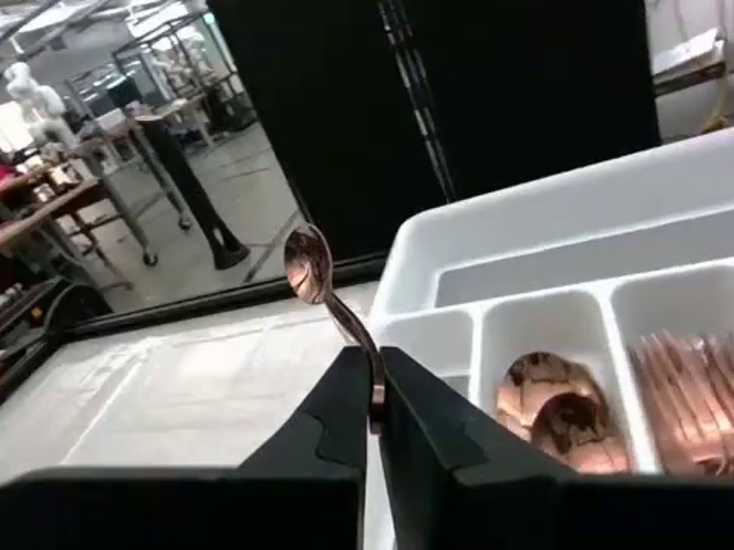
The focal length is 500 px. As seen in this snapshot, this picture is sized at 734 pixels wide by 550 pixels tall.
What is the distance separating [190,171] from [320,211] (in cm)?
161.6

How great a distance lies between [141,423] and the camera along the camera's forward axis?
15.21 inches

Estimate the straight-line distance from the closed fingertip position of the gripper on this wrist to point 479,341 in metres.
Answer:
0.150

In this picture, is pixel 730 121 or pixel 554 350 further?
pixel 730 121

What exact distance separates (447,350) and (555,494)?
24.4 cm

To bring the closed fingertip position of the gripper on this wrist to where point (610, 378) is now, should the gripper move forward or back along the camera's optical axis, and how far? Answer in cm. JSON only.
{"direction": "forward", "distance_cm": 10.1}

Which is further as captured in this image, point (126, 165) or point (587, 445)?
point (126, 165)

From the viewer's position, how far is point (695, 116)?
2.024 metres

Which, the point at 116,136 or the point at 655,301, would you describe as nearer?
the point at 655,301

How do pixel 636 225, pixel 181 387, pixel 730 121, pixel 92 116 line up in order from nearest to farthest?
pixel 636 225 < pixel 181 387 < pixel 730 121 < pixel 92 116

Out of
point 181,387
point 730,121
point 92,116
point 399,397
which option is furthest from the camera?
point 92,116

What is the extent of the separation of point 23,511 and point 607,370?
0.221 metres

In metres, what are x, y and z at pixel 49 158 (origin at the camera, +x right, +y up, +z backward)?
(-2.184, 0.805, -3.209)

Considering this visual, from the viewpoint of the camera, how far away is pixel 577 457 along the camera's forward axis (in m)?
0.201

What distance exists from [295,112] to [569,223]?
1186mm

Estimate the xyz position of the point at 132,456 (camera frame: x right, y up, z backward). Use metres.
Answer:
(-0.176, -0.136, -0.355)

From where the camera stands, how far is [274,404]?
0.342 m

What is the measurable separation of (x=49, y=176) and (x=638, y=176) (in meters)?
4.165

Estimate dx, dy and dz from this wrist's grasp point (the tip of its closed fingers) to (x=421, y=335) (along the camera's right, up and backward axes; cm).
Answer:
(2.8, -1.5, -17.2)

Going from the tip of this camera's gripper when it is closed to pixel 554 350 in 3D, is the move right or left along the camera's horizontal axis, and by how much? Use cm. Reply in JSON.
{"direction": "right", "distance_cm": 8.9}

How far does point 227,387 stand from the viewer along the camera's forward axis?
0.384 meters

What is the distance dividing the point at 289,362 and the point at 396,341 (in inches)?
4.84

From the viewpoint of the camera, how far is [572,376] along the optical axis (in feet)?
0.736

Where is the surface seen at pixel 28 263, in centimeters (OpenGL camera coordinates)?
(-245.8, 8.3, -336.7)

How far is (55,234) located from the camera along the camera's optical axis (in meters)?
3.382

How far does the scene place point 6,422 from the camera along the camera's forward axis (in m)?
0.482

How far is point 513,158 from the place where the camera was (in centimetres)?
138.1
